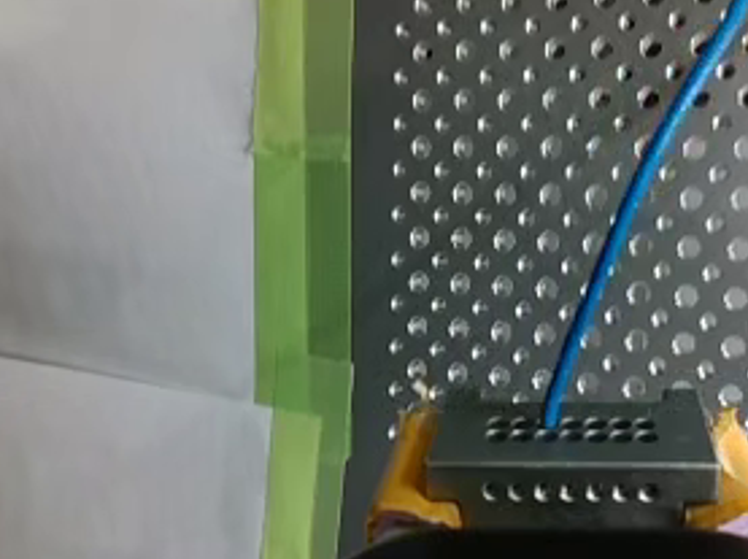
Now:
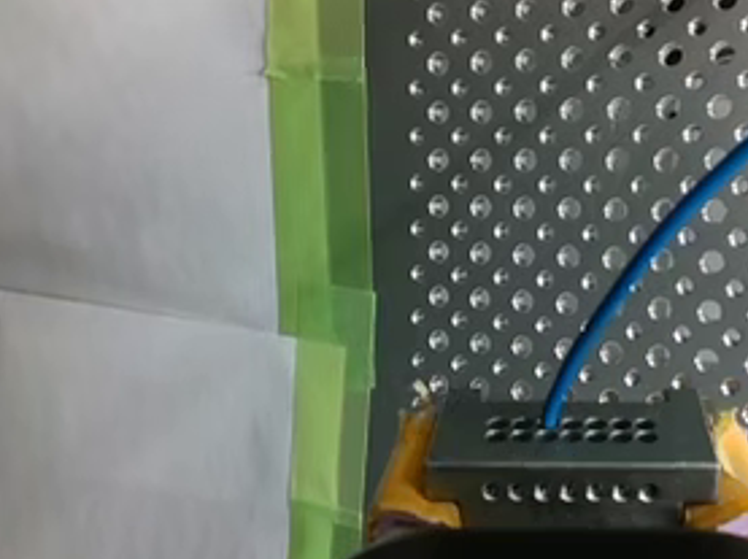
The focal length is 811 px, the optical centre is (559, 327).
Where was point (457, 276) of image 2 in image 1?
[435, 351]
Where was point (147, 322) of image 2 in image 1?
[122, 388]
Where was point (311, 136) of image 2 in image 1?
[295, 211]
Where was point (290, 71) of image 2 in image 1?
[275, 149]
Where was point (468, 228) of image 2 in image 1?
[447, 304]
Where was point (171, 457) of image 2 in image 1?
[141, 524]
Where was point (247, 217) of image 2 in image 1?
[227, 287]
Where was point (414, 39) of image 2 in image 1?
[398, 123]
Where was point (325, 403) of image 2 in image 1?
[299, 474]
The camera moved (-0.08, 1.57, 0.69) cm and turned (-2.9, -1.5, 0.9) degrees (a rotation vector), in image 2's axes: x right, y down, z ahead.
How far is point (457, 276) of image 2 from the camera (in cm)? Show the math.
In image 1: (435, 351)
Lens distortion: small
Without the rotation = (435, 351) rotated by (2.9, 1.5, -0.9) degrees = (457, 312)
Parallax in y = 312 - 276 = 36 px
Pixels from centre = 312 - 327 = -15 px
Depth = (focal length * move down - pixels from centre * move ahead) / parallax = (811 * 1.57 - (-15) * 0.69) / 36 = (1273.27 - (-10.35)) / 36 = 1283.62 / 36 = 35.7 cm
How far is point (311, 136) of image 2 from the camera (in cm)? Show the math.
In image 1: (295, 211)
Lens distortion: small
Without the rotation = (295, 211) rotated by (2.9, 1.5, -0.9) degrees = (314, 174)
Parallax in y = 174 - 136 = 38 px
Pixels from centre = 174 - 327 = -153 px
Depth = (focal length * move down - pixels from centre * move ahead) / parallax = (811 * 1.57 - (-153) * 0.69) / 38 = (1273.27 - (-105.57)) / 38 = 1378.84 / 38 = 36.3 cm
